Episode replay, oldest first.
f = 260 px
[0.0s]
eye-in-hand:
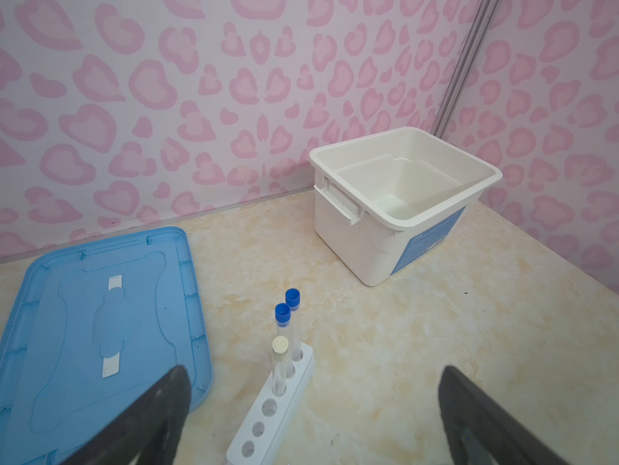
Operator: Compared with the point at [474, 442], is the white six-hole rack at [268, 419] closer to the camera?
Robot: No
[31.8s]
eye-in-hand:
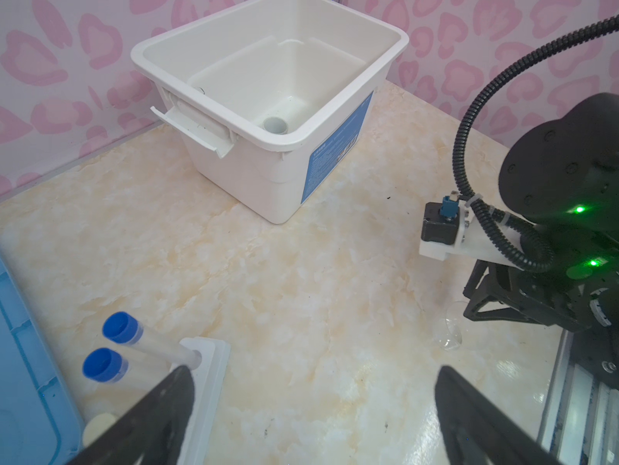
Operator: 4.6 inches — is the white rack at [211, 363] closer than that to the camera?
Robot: No
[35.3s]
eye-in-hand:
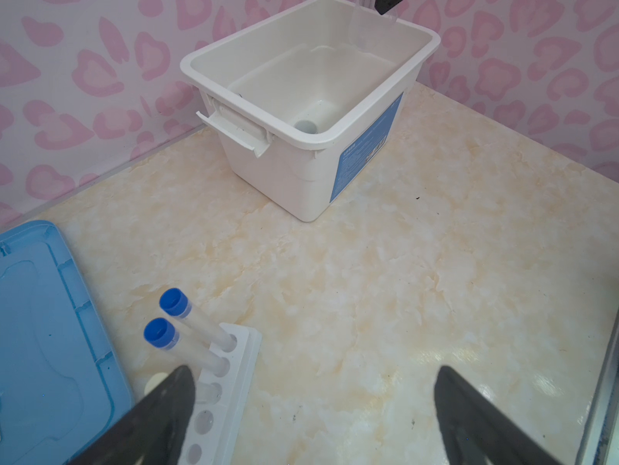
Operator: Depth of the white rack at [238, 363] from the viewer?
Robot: 10.5 inches
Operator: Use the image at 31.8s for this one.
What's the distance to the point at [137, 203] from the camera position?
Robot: 15.6 inches
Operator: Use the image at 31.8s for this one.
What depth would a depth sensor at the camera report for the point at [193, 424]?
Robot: 9.0 inches
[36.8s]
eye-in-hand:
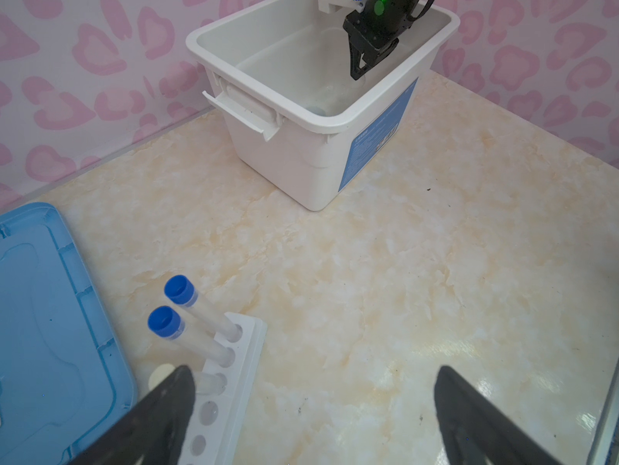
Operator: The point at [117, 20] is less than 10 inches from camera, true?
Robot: No
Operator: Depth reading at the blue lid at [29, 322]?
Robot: 12.0 inches
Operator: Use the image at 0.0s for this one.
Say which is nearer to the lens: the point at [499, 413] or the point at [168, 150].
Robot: The point at [499, 413]
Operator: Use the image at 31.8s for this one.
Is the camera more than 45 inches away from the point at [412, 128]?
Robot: No
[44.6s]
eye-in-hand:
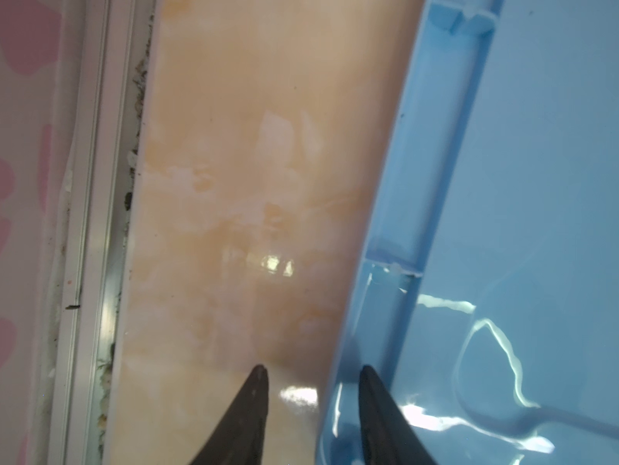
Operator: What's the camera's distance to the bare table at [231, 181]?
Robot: 3.8 inches
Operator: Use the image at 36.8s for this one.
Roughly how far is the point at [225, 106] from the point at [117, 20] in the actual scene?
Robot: 10.3 inches
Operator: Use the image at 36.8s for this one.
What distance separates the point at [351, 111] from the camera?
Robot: 10.0 inches
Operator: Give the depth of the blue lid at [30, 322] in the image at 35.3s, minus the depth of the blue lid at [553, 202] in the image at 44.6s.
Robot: 9.2 inches
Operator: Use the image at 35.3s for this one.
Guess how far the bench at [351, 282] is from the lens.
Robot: 14.5 inches
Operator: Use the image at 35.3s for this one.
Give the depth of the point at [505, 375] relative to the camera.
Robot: 12.3 inches
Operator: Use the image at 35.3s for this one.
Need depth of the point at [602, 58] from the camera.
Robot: 18.4 inches
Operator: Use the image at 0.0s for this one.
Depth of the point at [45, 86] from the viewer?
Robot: 15.1 inches
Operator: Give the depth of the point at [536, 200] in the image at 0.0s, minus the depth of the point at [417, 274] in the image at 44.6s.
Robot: 23.6 inches
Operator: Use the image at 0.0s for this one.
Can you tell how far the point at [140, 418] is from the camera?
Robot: 2.8 inches
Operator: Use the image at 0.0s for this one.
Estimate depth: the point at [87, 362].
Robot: 13.9 inches
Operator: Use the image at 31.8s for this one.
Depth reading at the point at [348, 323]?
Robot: 13.3 inches
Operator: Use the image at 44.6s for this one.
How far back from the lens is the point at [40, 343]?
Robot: 6.2 inches
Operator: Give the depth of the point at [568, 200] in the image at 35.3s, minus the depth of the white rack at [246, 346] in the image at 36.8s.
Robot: 7.9 inches
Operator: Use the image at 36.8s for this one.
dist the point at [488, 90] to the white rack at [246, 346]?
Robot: 29.3 inches
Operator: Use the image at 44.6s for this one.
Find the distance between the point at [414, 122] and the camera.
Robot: 3.3 inches
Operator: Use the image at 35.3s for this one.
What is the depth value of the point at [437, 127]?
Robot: 22.1 inches
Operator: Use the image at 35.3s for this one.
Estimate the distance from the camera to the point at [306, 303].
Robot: 13.8 inches
